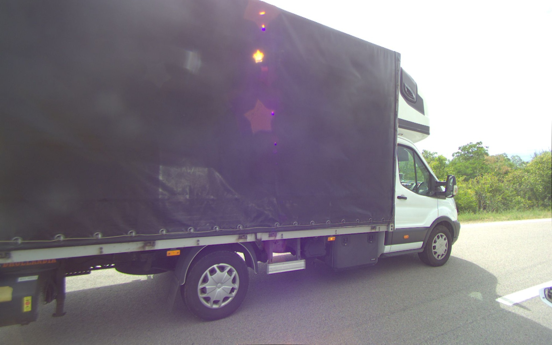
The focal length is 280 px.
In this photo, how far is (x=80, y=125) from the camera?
2138 millimetres

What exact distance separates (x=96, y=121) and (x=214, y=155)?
0.98m

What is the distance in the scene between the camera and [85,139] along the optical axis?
213cm

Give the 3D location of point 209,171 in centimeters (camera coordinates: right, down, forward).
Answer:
(-65, -3, 266)

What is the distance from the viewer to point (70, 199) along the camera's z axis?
6.80ft

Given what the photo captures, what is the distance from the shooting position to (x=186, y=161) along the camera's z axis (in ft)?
8.39

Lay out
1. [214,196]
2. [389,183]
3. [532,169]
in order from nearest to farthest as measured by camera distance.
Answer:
1. [214,196]
2. [389,183]
3. [532,169]

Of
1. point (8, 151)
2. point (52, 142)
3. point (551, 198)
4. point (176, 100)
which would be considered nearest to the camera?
point (8, 151)

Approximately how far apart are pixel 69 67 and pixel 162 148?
0.84 metres

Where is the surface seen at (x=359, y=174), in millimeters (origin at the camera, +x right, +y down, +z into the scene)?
(1022, -4, 3555)

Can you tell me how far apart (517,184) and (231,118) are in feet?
87.5

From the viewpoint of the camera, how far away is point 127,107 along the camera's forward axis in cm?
231

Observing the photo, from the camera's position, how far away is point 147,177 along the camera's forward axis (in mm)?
2340

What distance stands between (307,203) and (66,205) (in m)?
2.22

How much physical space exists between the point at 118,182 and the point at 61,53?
3.21 feet

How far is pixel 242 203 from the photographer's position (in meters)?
2.80

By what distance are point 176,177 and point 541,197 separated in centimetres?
2749

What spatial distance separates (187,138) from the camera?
8.38 ft

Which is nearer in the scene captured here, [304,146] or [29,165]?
[29,165]

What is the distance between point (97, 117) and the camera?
2192mm

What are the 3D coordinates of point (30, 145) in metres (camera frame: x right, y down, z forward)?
(-1.69, -0.19, 1.93)

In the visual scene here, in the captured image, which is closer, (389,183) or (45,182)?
(45,182)

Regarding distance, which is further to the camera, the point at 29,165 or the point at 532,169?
the point at 532,169
